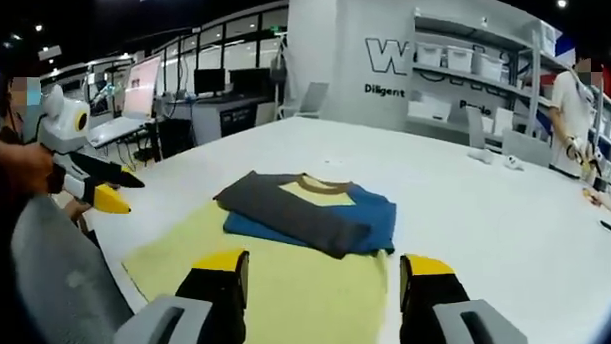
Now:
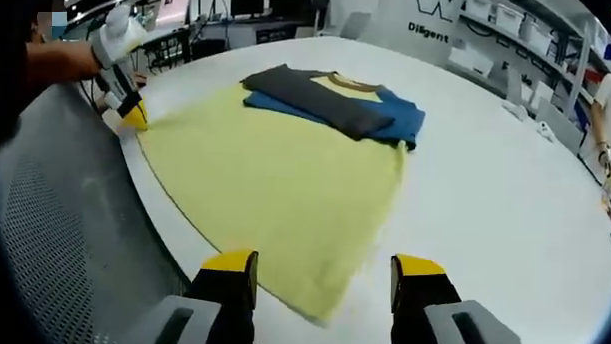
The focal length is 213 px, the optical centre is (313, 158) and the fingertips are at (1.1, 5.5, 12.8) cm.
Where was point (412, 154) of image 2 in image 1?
[392, 257]
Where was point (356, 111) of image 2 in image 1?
[333, 225]
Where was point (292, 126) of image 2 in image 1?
[276, 254]
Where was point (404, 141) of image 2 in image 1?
[383, 249]
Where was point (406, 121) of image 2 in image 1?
[381, 223]
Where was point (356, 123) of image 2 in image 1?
[336, 241]
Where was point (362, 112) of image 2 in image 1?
[339, 225]
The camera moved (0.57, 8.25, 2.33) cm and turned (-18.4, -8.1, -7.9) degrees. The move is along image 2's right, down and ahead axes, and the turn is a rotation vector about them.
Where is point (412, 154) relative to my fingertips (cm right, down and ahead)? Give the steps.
Same point in image 1: (392, 257)
Lens distortion: too large to triangulate
Estimated depth ≈ 27.2 cm
Right of the camera ≈ 13.6 cm
Down from the camera ≈ -0.6 cm
Offset = (right, down, depth) − fingertips = (13.6, -0.6, 27.2) − (1.1, 5.5, 12.8) = (12.5, -6.1, 14.4) cm
Would the fingertips close on that exact spot? no
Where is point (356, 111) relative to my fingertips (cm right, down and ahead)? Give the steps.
Same point in image 1: (333, 225)
Lens distortion: too large to triangulate
Estimated depth ≈ 33.6 cm
Right of the camera ≈ 7.0 cm
Down from the camera ≈ -7.7 cm
Offset = (right, down, depth) − fingertips = (7.0, -7.7, 33.6) − (1.1, 5.5, 12.8) = (5.9, -13.2, 20.8) cm
Would the fingertips close on that exact spot? no
